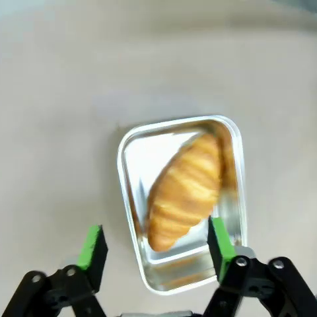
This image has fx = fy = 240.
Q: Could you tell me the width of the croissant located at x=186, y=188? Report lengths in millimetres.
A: 73
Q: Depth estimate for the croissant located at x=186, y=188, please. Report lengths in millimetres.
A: 250
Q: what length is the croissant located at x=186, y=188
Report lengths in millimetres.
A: 135
